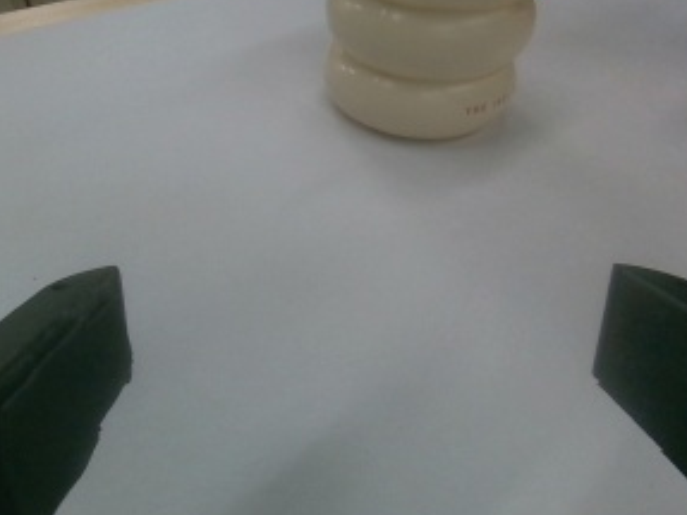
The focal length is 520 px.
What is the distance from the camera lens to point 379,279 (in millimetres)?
203

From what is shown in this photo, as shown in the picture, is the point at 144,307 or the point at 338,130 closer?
the point at 144,307

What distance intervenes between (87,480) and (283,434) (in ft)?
0.186

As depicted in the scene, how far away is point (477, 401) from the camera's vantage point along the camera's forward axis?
169mm

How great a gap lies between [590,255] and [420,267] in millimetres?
72

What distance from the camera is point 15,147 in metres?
0.246

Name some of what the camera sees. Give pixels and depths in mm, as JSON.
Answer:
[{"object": "holder", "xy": [427, 49], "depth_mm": 231}]

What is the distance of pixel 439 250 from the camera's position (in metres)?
0.216

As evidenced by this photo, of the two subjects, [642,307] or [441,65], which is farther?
[441,65]

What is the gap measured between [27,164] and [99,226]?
0.062 metres

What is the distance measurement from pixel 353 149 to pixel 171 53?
15.0 cm

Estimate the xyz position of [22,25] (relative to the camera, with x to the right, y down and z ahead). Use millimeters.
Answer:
(-252, -183, 389)

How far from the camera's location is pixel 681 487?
0.510ft

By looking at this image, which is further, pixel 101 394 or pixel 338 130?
pixel 338 130

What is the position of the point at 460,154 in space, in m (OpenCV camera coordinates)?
(0.059, -0.052, 0.265)

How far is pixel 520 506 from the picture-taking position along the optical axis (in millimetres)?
147

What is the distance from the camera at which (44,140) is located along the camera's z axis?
9.90 inches

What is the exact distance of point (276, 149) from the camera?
0.257 m
